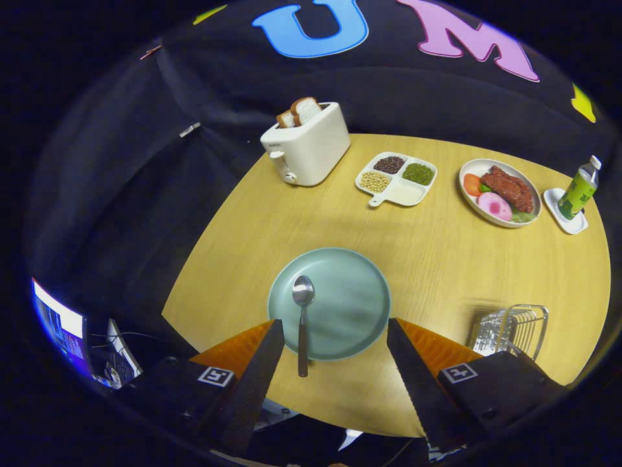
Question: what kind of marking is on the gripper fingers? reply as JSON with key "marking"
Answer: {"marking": "black-and-white square tags"}

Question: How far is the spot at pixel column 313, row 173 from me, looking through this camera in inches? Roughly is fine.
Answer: around 19 in

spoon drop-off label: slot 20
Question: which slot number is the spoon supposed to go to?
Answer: slot 20

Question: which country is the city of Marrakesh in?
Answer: Morocco

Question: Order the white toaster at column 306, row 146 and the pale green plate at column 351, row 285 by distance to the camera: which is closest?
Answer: the pale green plate

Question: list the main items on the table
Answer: toaster with bread, divided dish, bowl of food, bottle on a small dish, plate, spoon, wire rack

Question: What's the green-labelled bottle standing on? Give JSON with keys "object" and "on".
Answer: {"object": "bottle", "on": "small white dish"}

